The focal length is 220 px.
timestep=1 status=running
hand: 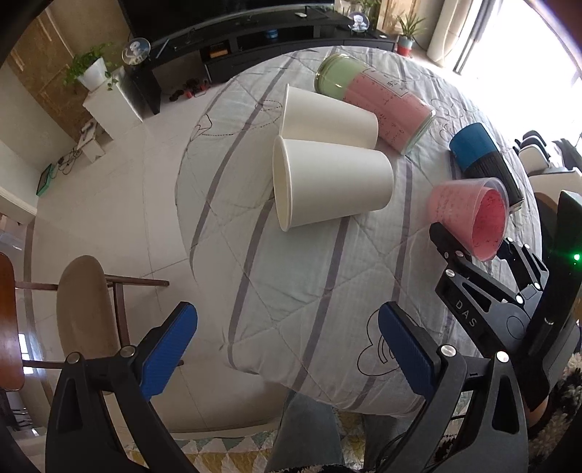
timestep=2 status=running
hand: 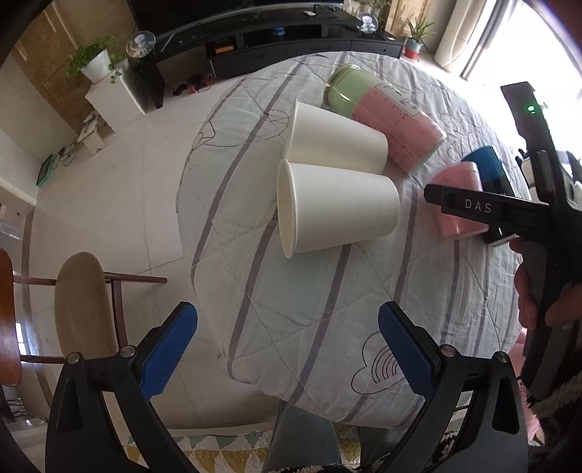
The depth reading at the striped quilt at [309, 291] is 19 cm.
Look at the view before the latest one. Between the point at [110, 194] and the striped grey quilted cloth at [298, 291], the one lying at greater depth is the point at [110, 194].
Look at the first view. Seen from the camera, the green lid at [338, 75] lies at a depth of 19 cm.
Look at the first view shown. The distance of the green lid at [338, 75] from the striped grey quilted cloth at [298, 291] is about 23 cm.
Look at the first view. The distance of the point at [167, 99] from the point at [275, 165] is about 175 cm.
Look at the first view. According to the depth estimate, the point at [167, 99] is 130 cm from the camera.
